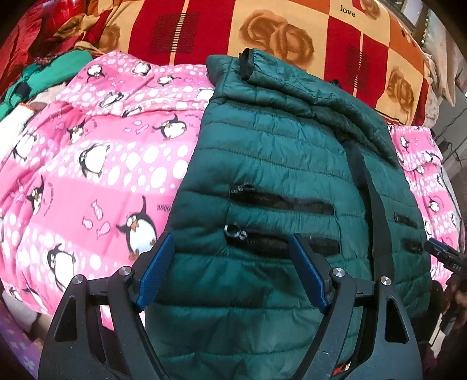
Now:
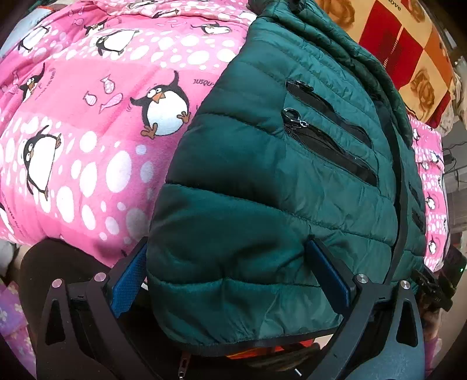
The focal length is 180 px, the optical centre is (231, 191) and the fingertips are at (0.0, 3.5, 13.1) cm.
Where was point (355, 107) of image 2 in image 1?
[315, 173]
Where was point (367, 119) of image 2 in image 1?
[328, 181]
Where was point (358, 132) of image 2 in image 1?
[315, 207]
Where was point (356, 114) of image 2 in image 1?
[315, 183]
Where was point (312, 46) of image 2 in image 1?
[265, 116]
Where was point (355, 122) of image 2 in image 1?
[312, 196]
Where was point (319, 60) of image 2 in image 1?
[273, 132]
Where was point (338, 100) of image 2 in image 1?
[294, 176]
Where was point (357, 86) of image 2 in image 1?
[320, 140]
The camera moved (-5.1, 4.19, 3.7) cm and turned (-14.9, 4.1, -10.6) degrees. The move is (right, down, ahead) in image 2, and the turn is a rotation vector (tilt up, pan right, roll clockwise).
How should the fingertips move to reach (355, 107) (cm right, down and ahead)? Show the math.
In image 1: (315, 173)
Lens distortion: too large to triangulate
Depth by eye ≈ 14.9 cm
Right of the camera ≈ 13.8 cm
Down from the camera ≈ -9.3 cm
From the fingertips = (right, down, depth) − fingertips = (13.8, -9.3, 14.9) − (0.0, 3.5, 13.1) = (13.8, -12.8, 1.8) cm
Between the fingers? no
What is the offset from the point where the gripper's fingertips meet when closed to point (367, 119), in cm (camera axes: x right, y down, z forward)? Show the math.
In image 1: (328, 181)
Lens distortion: too large to triangulate
Depth by eye ≈ 15.1 cm
Right of the camera ≈ 15.6 cm
Down from the camera ≈ -8.3 cm
From the fingertips = (right, down, depth) − fingertips = (15.6, -8.3, 15.1) − (0.0, 3.5, 13.1) = (15.6, -11.8, 2.0) cm
Between the fingers? no
